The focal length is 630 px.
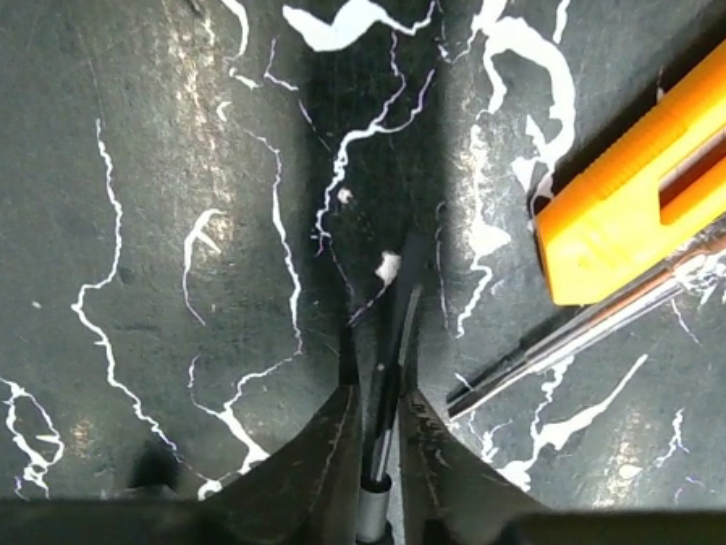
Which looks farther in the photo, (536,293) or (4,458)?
(4,458)

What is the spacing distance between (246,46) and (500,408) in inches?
3.87

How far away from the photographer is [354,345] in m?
0.142

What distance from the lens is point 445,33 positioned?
0.111 m

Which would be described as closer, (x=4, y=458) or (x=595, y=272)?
(x=595, y=272)

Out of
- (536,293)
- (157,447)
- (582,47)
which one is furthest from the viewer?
(157,447)

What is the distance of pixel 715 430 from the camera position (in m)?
0.156

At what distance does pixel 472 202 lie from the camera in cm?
12.6

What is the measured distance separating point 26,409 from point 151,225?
61 millimetres

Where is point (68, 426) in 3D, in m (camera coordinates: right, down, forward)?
(-0.072, 0.038, 0.153)

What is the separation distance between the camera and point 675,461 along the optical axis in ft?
0.530

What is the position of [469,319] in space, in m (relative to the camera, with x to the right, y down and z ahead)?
(0.024, 0.010, 0.139)

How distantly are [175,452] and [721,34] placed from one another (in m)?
0.148

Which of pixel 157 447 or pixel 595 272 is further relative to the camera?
pixel 157 447

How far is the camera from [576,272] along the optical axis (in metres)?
0.121

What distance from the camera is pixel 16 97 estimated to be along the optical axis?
0.116 meters

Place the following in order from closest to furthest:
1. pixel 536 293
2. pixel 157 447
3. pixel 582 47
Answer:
pixel 582 47
pixel 536 293
pixel 157 447

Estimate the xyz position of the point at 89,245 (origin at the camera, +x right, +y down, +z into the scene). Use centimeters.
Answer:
(-5.5, -0.5, 13.0)

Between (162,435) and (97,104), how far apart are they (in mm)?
80

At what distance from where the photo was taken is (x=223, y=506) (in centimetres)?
7.5

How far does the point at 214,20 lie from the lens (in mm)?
110

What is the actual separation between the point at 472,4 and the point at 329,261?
5.5cm

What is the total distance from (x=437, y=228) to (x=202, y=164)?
1.85 inches
